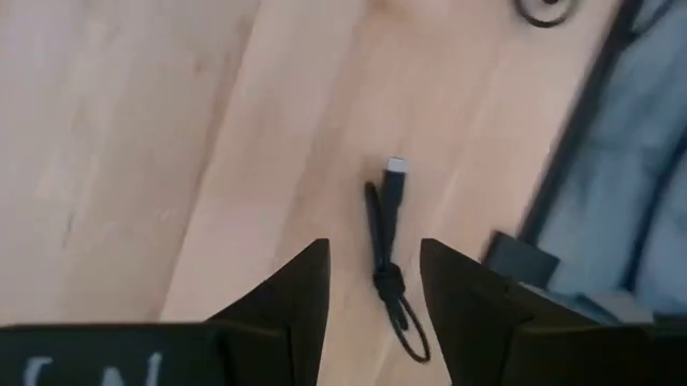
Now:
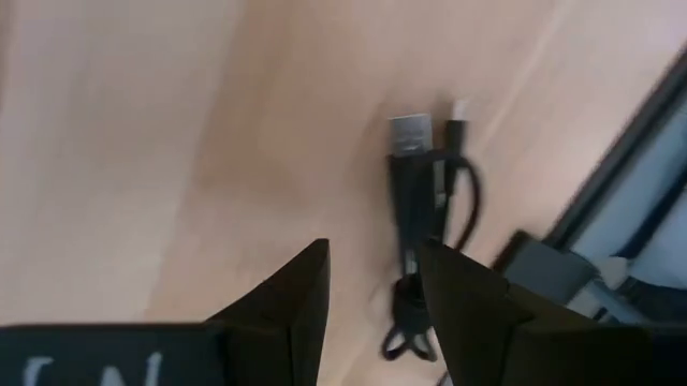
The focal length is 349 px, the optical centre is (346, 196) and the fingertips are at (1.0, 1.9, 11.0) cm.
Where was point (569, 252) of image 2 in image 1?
[537, 248]
